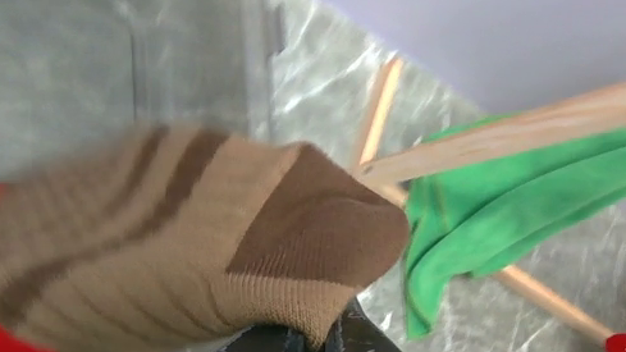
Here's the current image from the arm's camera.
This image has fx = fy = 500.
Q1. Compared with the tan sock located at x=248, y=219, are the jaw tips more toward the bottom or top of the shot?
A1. Bottom

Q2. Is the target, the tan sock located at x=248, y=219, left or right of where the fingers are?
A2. Left

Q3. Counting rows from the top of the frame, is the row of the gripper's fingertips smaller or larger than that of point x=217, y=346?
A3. Smaller

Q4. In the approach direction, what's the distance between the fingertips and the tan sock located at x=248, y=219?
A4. 1.0 cm

